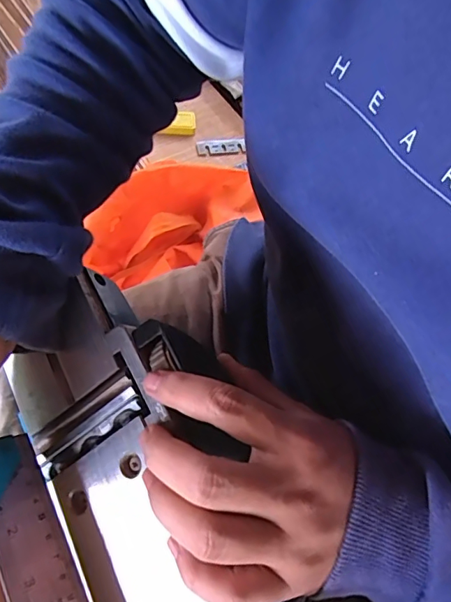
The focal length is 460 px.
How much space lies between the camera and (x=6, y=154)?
0.246m

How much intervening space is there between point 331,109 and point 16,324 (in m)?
0.203

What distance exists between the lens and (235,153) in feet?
2.363

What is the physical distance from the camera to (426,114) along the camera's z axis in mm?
213

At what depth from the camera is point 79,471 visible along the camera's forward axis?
0.252 meters

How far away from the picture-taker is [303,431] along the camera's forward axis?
221 mm

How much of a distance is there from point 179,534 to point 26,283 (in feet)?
0.453

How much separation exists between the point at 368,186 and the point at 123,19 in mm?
180

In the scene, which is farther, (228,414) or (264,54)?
(264,54)

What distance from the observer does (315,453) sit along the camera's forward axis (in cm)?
21.5

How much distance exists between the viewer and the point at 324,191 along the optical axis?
276mm

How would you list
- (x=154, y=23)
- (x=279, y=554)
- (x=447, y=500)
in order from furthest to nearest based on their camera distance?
(x=154, y=23) → (x=447, y=500) → (x=279, y=554)

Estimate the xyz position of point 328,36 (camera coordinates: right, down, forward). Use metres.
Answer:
(0.053, -0.137, 0.240)

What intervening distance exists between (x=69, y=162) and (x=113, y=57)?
7.5 cm

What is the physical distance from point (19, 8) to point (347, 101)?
90.5 cm

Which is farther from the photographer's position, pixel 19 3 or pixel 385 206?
pixel 19 3

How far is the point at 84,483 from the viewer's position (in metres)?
0.250

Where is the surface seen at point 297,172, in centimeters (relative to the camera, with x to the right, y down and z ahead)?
(4.5, -8.0, 28.8)

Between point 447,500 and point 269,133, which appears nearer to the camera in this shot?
point 447,500

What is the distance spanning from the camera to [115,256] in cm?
62.8

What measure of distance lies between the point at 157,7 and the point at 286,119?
10.4 centimetres

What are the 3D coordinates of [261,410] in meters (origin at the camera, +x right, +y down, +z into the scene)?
(0.017, 0.051, 0.217)

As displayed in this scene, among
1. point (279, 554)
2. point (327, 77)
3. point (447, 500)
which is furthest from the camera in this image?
point (327, 77)
